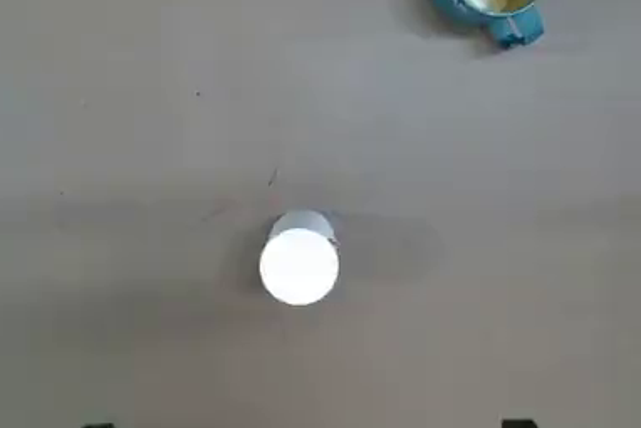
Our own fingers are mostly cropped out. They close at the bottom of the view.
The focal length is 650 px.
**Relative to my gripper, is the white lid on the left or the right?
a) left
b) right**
a

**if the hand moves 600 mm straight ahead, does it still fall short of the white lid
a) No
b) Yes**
a

